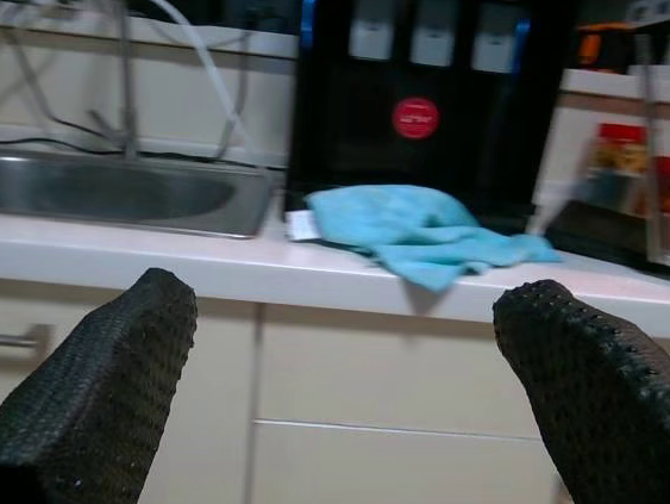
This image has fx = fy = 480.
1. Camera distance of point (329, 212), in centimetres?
45cm
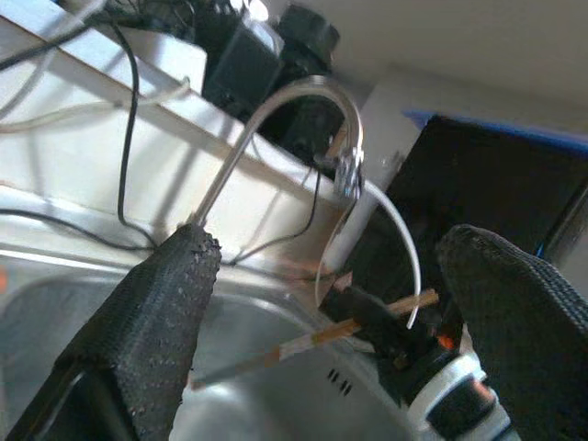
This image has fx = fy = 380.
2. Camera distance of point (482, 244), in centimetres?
9cm
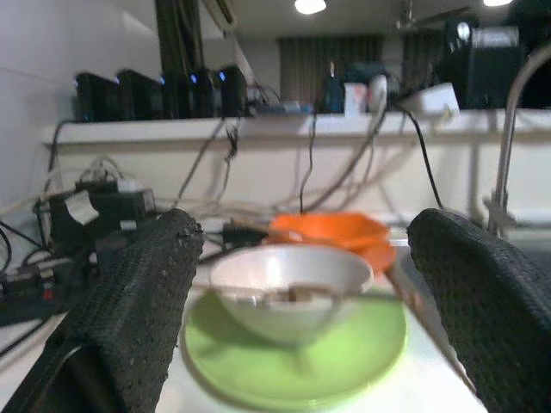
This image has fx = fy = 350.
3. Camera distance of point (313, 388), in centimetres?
27cm
